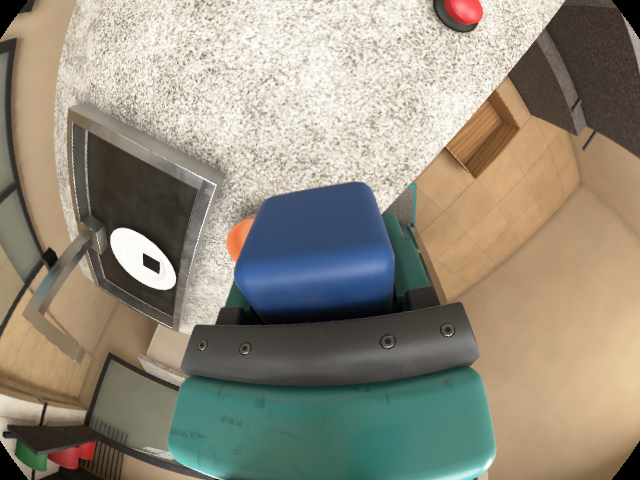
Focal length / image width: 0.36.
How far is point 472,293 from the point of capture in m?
1.861

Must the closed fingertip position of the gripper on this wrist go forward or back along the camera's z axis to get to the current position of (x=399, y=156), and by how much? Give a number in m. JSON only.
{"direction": "forward", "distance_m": 0.210}

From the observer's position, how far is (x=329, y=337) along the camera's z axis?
6.2 cm

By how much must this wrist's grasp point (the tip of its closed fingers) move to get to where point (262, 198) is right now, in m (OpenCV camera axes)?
(-0.110, -0.081, 0.269)

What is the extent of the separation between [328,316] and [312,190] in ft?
0.174

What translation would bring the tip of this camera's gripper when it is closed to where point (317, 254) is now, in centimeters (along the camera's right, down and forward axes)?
(-0.6, -0.1, -6.4)

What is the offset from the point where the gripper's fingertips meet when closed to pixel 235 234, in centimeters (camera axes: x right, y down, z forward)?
(-16.6, -1.6, 28.3)

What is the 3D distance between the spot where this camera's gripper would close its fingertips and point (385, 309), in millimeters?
61

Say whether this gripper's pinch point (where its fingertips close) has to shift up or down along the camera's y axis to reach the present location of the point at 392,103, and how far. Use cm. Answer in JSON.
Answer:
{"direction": "up", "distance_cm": 20.9}

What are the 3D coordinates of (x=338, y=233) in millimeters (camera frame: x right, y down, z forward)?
(6, -2, 71)

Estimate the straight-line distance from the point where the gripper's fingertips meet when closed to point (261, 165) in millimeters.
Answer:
282

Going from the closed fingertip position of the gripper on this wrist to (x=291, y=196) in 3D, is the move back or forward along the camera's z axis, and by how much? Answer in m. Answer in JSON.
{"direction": "back", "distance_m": 0.033}

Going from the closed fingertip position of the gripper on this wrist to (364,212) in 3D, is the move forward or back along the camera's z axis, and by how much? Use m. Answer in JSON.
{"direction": "back", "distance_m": 0.054}

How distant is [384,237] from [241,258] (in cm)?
4.7

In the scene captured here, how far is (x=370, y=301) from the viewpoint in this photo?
0.072 meters

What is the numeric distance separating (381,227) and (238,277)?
5.0 centimetres

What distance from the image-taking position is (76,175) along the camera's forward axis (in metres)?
0.304

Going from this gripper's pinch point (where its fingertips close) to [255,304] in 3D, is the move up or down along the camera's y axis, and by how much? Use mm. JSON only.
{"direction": "down", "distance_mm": 18}

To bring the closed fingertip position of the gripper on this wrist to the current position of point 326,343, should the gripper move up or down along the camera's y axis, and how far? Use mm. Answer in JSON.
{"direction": "down", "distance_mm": 25}

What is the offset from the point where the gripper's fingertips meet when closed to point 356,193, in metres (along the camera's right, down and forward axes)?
(0.009, -0.023, -0.043)
